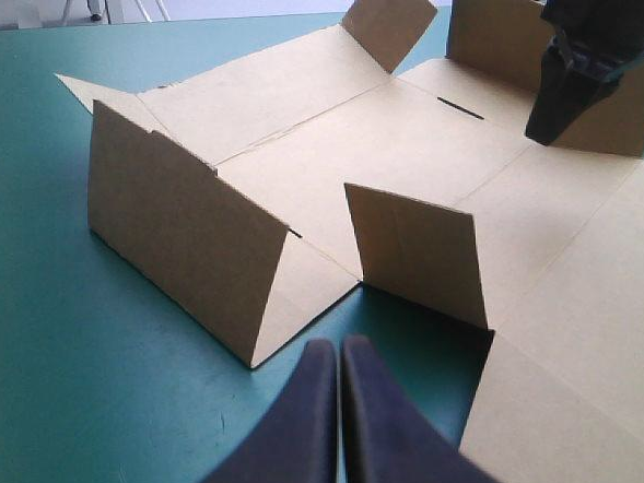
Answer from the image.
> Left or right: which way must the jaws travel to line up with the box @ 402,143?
right
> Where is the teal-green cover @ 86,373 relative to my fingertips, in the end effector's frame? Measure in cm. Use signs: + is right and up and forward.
[-14.0, -11.2, 16.4]
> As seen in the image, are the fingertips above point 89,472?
yes
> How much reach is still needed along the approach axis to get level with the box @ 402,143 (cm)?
41.8
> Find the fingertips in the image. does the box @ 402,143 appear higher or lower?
higher
